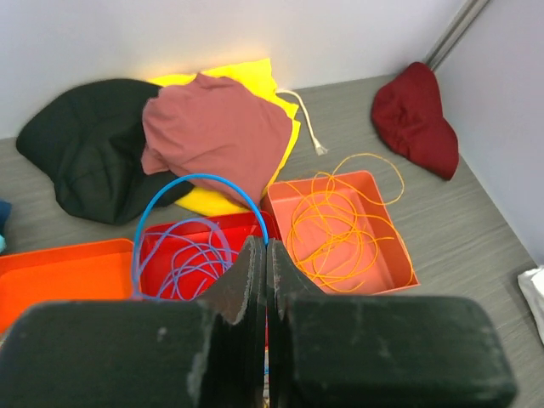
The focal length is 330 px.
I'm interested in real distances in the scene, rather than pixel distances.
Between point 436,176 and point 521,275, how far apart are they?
225 millimetres

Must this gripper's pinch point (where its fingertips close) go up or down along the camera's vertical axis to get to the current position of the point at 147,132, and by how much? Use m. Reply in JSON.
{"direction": "up", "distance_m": 0.112}

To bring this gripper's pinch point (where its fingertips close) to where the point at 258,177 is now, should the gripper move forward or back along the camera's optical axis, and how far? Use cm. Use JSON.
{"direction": "forward", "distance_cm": 34.3}

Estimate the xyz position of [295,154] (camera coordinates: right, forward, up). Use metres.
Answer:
(0.041, 0.608, 0.094)

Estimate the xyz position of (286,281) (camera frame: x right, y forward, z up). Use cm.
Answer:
(0.4, 9.2, -2.1)

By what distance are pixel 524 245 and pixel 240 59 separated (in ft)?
2.051

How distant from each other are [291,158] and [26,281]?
434mm

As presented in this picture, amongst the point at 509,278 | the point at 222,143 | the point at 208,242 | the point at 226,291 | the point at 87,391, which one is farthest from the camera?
the point at 509,278

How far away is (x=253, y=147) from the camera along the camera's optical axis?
0.492 m

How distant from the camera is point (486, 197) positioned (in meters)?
0.659

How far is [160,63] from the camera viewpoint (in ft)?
1.631

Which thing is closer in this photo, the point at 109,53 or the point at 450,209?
the point at 109,53

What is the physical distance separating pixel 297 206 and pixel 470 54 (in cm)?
48.7

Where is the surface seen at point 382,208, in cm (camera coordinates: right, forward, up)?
(17.5, 53.1, -0.5)

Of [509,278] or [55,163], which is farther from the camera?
[509,278]

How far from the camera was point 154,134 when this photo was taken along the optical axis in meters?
0.417

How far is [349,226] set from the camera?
1.854 ft

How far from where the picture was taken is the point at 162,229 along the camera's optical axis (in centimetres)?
46.3

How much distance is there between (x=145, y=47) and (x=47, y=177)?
24.3 centimetres

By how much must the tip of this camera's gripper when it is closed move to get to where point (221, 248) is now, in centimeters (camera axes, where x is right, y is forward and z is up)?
(-7.4, 35.2, -4.6)

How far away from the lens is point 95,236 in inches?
18.65

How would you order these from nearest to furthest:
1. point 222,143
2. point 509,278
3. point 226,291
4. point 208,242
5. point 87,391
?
1. point 87,391
2. point 226,291
3. point 222,143
4. point 208,242
5. point 509,278

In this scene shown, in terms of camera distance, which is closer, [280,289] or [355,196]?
[280,289]

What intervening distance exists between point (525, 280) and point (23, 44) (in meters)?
0.815

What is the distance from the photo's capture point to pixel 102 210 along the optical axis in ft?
1.433

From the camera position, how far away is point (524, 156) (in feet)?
2.070

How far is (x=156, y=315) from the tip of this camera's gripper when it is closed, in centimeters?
11.7
